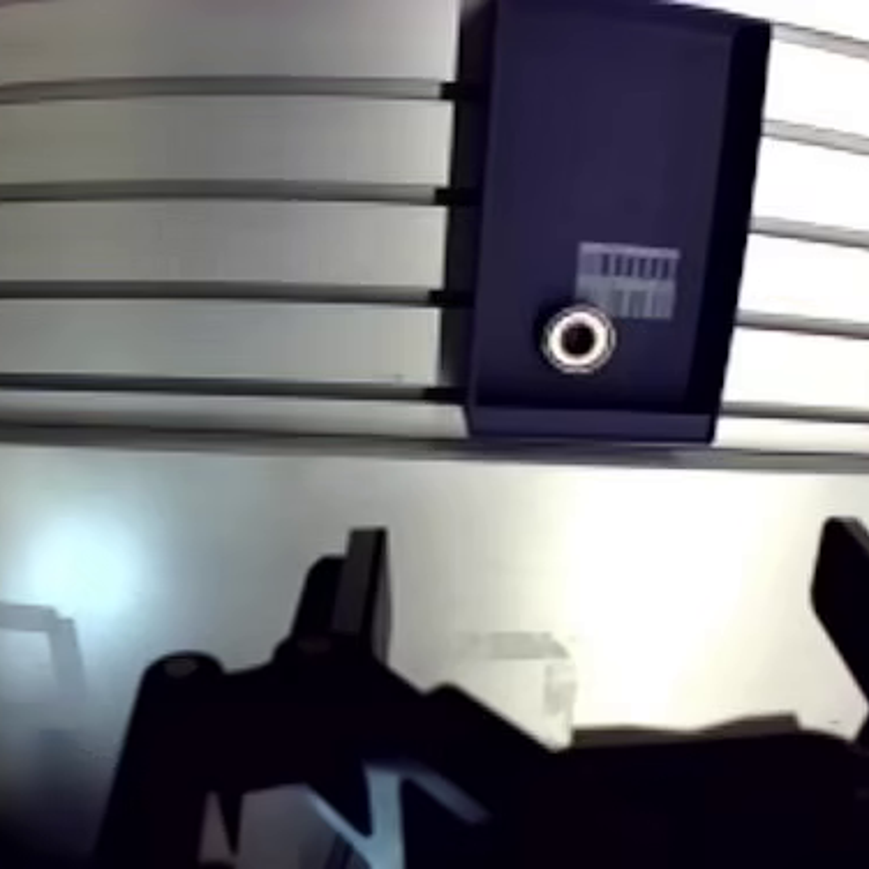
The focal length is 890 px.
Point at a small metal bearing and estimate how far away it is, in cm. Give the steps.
Location: (576, 333)
Edges: (544, 339), (615, 339)
Apparent size = 615 - 544 = 71 px
Physical size ≈ 3.5 cm
Distance from the camera = focal length * physical size / apparent size = 890 * 3.5 / 71 = 43.9 cm
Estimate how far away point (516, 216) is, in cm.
40.4
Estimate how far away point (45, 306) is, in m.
0.412
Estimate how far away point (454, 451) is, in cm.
45.3
